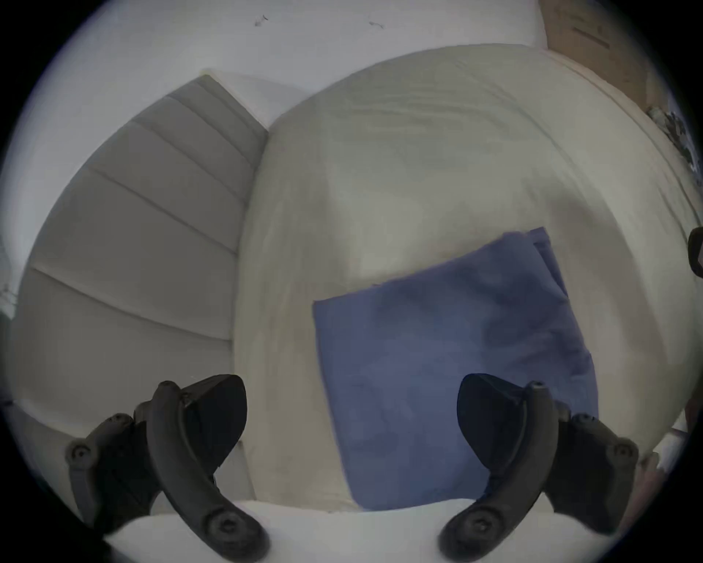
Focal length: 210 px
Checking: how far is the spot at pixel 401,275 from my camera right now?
approx. 0.201 meters
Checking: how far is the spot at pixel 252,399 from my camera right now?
approx. 0.248 meters
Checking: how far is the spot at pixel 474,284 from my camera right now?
approx. 0.158 meters
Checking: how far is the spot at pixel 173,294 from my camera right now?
approx. 0.219 meters
